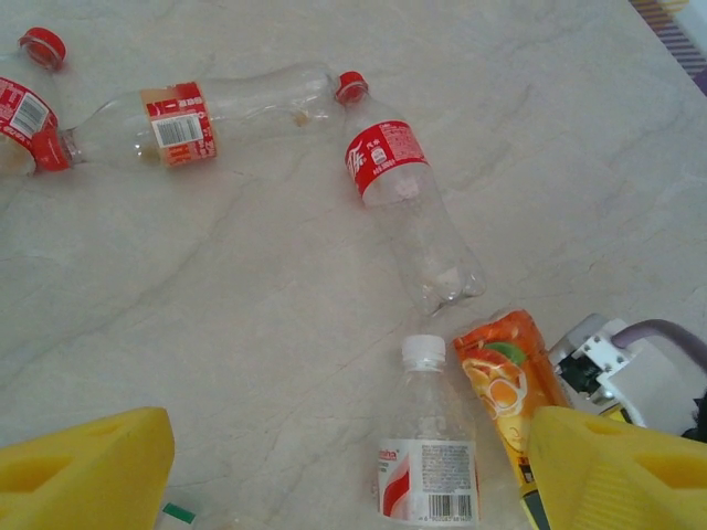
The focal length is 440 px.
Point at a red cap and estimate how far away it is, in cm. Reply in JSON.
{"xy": [48, 151], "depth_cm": 31.9}
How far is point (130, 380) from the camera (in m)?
0.310
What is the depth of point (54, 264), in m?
0.329
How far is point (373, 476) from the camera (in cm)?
31.7
